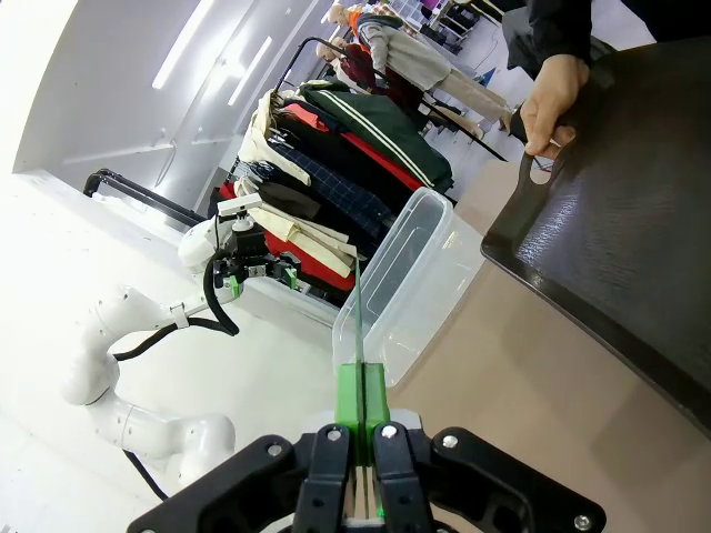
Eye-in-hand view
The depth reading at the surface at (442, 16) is 19 ft.
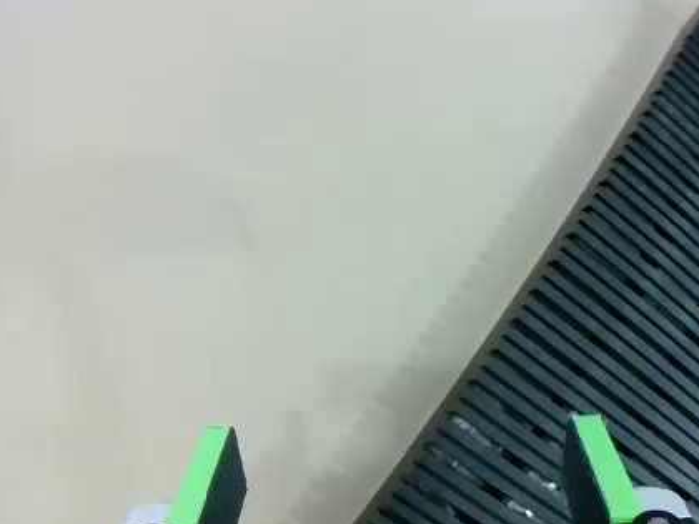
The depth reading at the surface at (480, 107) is 1 ft.
